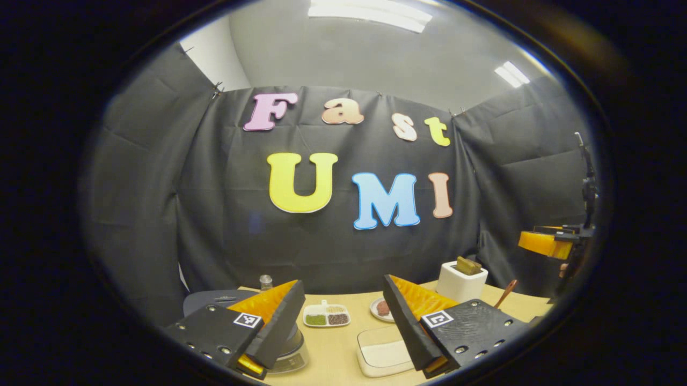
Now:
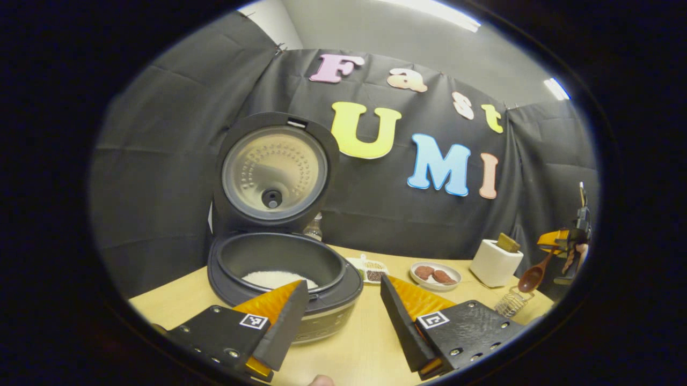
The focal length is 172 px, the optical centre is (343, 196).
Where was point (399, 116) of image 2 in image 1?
[335, 159]
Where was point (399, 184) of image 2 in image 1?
[346, 229]
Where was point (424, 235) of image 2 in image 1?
[384, 269]
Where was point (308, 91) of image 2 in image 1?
[243, 145]
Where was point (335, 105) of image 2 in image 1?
[270, 158]
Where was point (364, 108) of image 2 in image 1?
[298, 157]
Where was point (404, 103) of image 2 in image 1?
[340, 140]
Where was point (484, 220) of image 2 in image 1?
[444, 239]
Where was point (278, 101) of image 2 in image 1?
[216, 159]
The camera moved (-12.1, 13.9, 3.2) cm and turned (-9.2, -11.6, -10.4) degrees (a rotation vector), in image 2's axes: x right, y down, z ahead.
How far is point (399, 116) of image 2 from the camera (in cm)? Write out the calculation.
Same point in image 1: (335, 159)
Lens distortion: too large to triangulate
Estimated depth ≈ 83.2 cm
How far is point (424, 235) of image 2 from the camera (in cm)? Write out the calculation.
Same point in image 1: (384, 269)
Lens distortion: too large to triangulate
Estimated depth ≈ 87.6 cm
